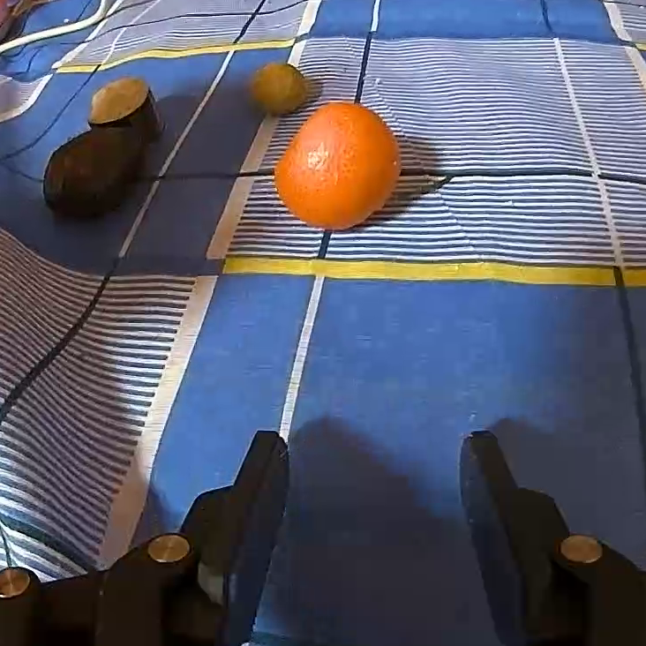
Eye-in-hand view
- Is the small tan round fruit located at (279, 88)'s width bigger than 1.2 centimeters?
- yes
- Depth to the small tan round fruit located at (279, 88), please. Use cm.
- around 21.6 centimeters
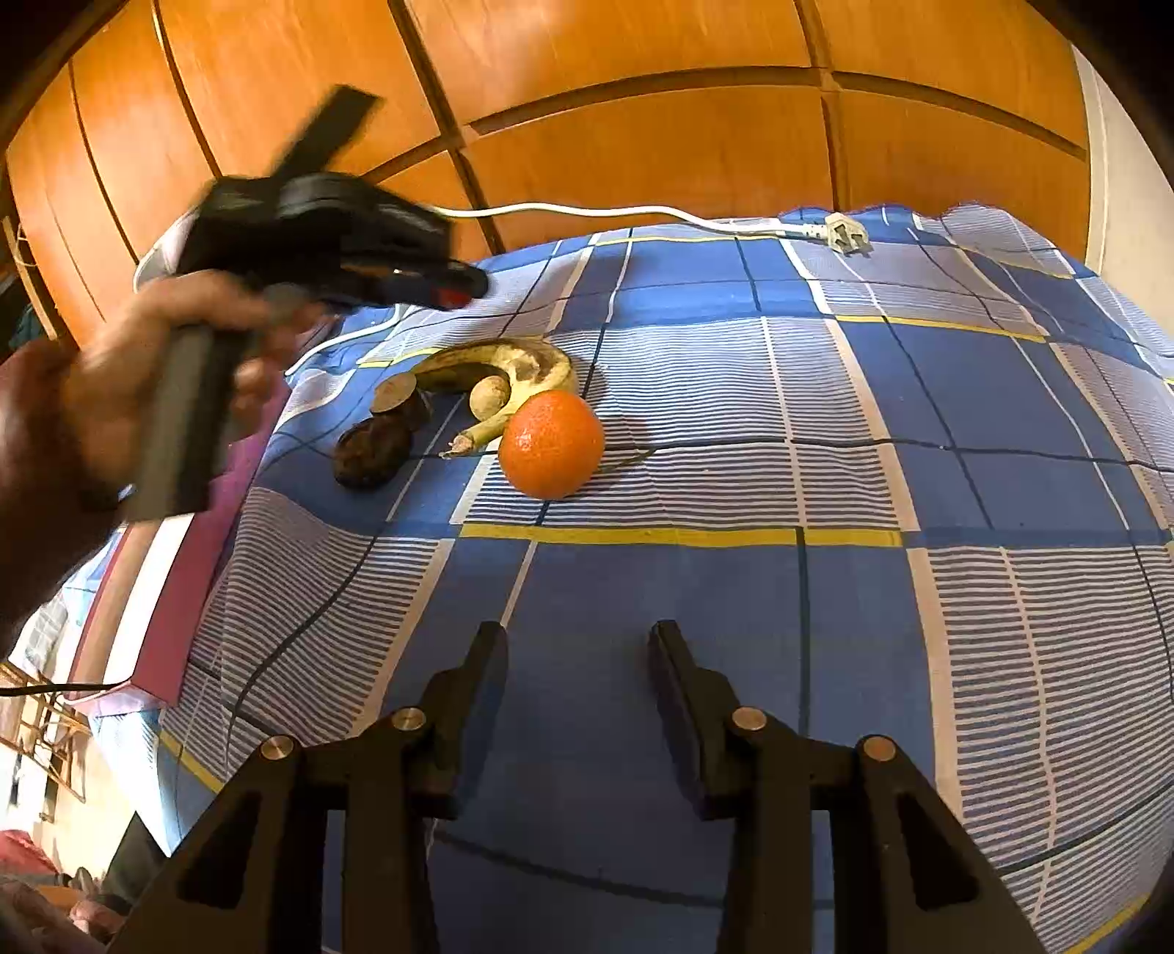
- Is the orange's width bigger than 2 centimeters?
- yes
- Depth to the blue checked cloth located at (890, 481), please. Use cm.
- around 13.6 centimeters
